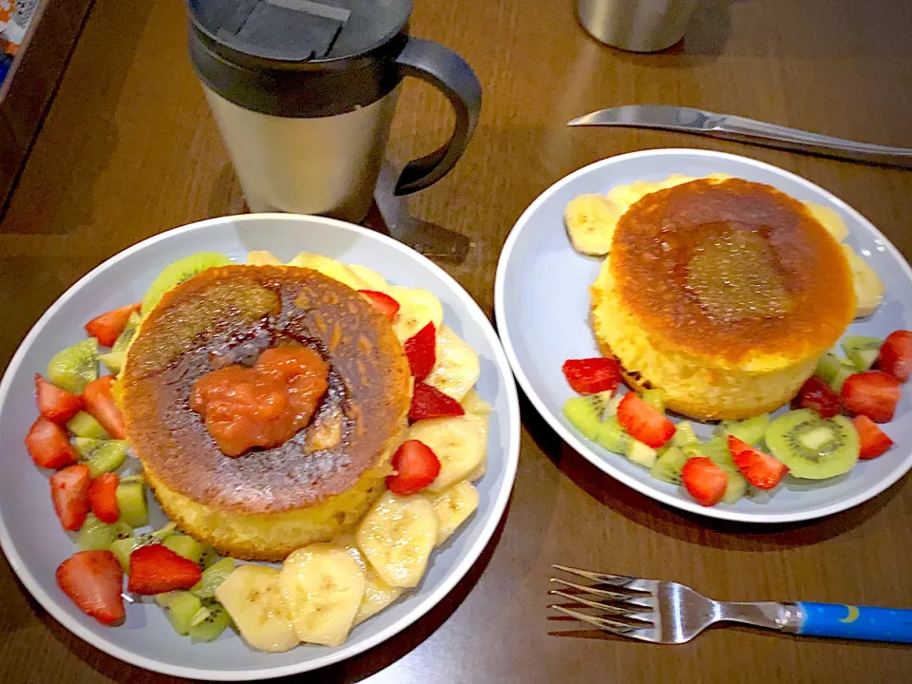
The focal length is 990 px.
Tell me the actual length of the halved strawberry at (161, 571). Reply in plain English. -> The true length of the halved strawberry at (161, 571), not its pixel size, is 3.0 centimetres.
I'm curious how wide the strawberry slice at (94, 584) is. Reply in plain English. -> In reality, the strawberry slice at (94, 584) is 2.5 centimetres wide.
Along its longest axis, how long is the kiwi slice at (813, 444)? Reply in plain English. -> The maximum extent of the kiwi slice at (813, 444) is roughly 4.6 centimetres.
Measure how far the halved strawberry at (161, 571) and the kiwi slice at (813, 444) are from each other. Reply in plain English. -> Going straight from the halved strawberry at (161, 571) to the kiwi slice at (813, 444) covers 31.2 centimetres.
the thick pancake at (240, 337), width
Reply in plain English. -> The width across the thick pancake at (240, 337) works out to 12.8 centimetres.
